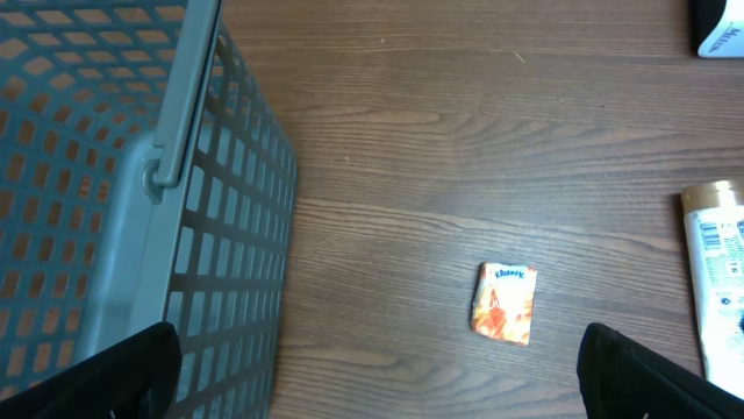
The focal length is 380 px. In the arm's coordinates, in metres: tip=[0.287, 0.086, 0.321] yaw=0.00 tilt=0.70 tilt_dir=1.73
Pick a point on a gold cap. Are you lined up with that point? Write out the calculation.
Gold cap: pixel (719, 193)
Going straight down, the gripper lands at: (413, 312)
Offset right in the picture ≈ 0.300 m
Offset up in the picture ≈ 0.116 m
Picture right, in the arm's axes = (cos(yaw), sin(yaw)) = (cos(0.00), sin(0.00)) = (1.000, 0.000)
Picture up, in the arm's axes = (-sin(yaw), cos(yaw)) = (0.000, 1.000)
Move = offset right × picture right + offset up × picture up = 0.300 × (1.000, 0.000) + 0.116 × (0.000, 1.000) = (0.300, 0.116) m
Goal = tip + move = (0.287, 0.086) + (0.300, 0.116) = (0.587, 0.202) m
Length of the move = √(0.300² + 0.116²) = 0.322 m
Lined up (within 0.02 m)? 0.322 ≥ 0.02, so no
